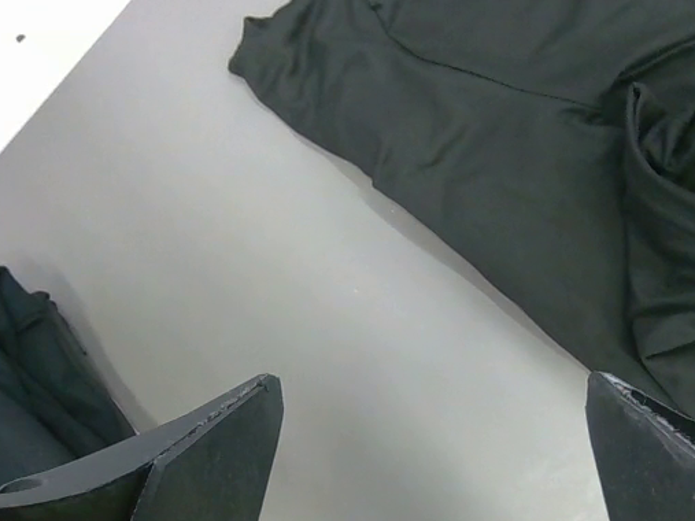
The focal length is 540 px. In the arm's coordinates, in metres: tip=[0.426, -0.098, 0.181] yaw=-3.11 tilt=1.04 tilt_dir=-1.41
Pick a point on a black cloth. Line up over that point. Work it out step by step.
Black cloth: at (623, 152)
Spot straight below the gripper: (495, 394)
Gap right in the image ≈ 0.071 m
Gap up in the image ≈ 0.119 m
Image right, in the arm's axes = (cos(yaw), sin(yaw)) = (cos(-3.11), sin(-3.11)) = (-1.000, -0.032)
Image up, in the arm's axes = (-sin(yaw), cos(yaw)) = (0.032, -1.000)
Move = gap right · image right + gap up · image up = 0.071 · (-1.000, -0.032) + 0.119 · (0.032, -1.000) = (-0.067, -0.121) m
Goal = tip + move = (0.426, -0.098) + (-0.067, -0.121) = (0.359, -0.219) m
Length of the move = √((-0.067)² + (-0.121)²) = 0.138 m
Lined up before the move (within 0.02 m)? 0.138 ≥ 0.02, so no
